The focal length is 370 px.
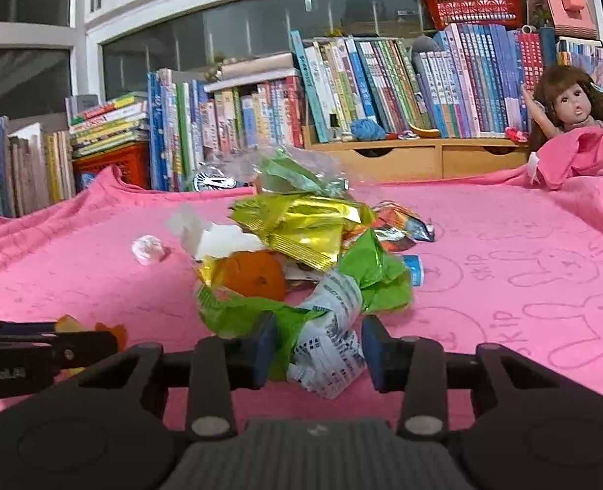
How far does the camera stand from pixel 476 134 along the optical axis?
0.607 metres

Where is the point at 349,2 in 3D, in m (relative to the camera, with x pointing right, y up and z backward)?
(0.119, 0.637, -0.804)

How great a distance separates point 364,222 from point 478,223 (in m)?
0.179

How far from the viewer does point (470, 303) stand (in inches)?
9.39

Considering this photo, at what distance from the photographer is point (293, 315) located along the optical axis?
145 mm

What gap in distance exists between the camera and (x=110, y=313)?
0.280m

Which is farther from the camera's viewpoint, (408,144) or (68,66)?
(68,66)

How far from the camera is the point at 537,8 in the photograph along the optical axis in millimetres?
521

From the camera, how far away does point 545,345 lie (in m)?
0.177

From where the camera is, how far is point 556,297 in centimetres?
22.0

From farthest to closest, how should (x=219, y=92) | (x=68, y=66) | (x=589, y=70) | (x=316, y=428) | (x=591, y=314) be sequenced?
(x=68, y=66), (x=219, y=92), (x=589, y=70), (x=591, y=314), (x=316, y=428)

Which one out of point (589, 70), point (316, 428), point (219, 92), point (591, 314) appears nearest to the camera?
point (316, 428)

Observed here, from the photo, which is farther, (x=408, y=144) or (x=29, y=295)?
(x=408, y=144)

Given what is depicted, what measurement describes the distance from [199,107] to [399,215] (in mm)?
542

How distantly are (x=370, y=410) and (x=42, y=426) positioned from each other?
0.145 metres

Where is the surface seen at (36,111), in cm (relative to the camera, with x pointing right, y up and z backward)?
(-77.3, 37.7, -80.2)

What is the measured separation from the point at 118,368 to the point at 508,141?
68.5 cm

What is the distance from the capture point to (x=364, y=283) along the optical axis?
16.4 cm

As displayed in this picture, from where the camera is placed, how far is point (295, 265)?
0.283m

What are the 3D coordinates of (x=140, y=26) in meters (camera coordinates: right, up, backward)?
(-0.482, 0.633, -0.857)

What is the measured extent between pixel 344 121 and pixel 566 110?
1.400ft

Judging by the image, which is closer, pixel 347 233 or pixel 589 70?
pixel 347 233

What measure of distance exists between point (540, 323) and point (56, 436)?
0.249 meters
